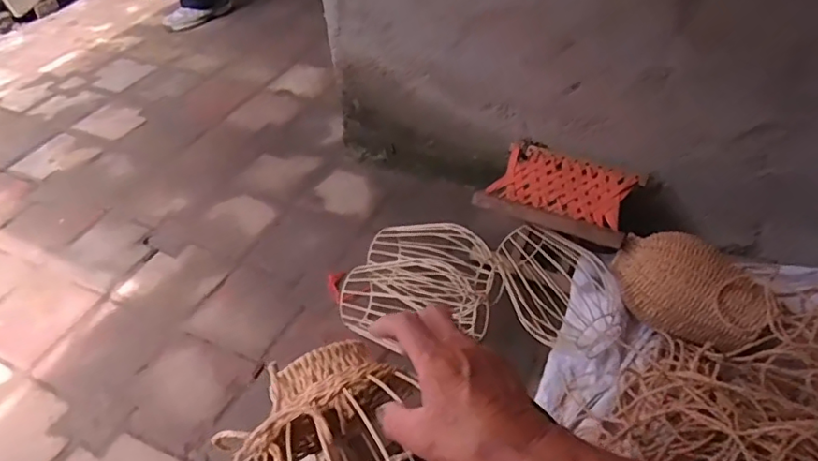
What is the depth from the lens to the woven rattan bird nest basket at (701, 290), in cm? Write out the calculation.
Edge pixels: (620, 247), (758, 334)
Actual size across the line of sight ≈ 29.3 cm
Apparent size = √((758 − 620)² + (334 − 247)²) = 163 px
Focal length ≈ 580 px
Distance from the camera = focal length × actual size / apparent size = 580 × 29.3 / 163 = 104.3 cm
